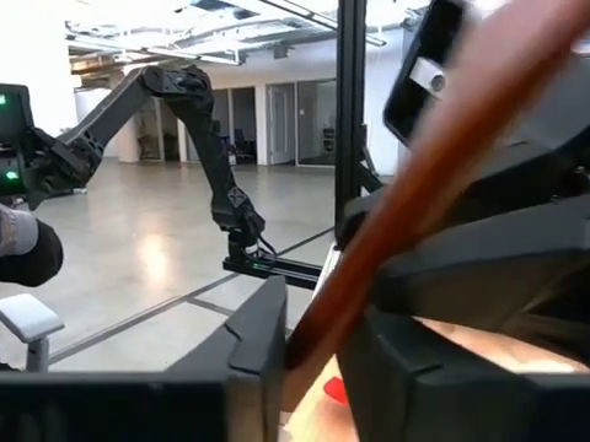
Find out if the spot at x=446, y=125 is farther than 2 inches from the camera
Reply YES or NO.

YES

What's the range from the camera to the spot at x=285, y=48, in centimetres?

Roughly 513.1 centimetres.

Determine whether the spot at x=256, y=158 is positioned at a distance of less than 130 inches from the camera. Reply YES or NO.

NO

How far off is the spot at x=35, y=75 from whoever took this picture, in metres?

It's about 4.151 metres away.

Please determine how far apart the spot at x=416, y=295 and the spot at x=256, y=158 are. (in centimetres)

About 571.7 centimetres apart.

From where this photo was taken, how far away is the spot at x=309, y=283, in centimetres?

About 74.4 centimetres from the camera.

